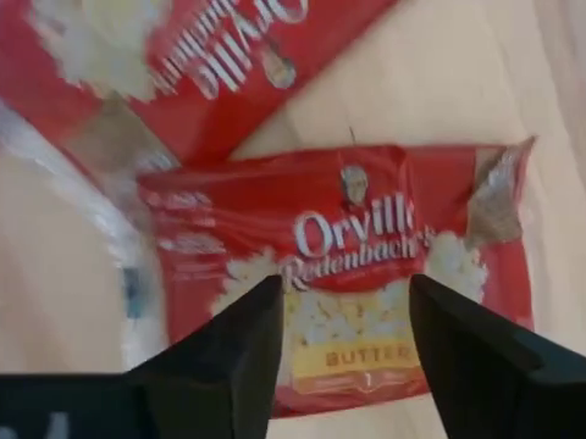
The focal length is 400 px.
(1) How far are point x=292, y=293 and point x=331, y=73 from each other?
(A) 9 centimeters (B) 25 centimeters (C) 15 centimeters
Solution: (A)
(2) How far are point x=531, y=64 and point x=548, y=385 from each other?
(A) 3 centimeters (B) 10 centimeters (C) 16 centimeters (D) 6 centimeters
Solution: (C)
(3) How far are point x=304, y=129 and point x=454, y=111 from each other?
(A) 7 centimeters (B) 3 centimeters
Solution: (A)
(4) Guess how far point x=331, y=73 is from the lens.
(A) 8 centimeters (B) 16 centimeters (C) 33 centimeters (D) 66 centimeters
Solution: (B)
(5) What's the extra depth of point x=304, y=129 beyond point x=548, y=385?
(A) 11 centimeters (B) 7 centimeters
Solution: (A)
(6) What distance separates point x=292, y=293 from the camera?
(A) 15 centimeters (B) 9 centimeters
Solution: (A)
